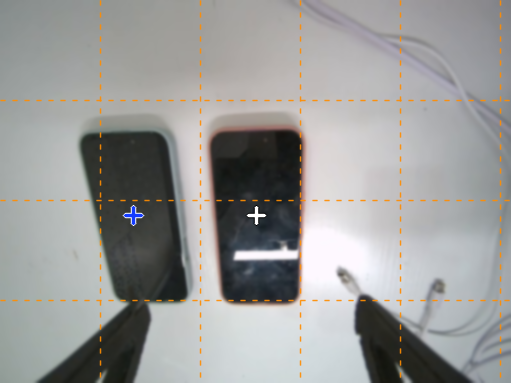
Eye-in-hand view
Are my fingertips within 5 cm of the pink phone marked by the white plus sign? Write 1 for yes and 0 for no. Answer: 0
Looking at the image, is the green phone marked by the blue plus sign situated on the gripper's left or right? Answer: For the green phone marked by the blue plus sign, it's left.
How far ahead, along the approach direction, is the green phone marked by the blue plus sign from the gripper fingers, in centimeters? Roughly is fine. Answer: Still 9 cm.
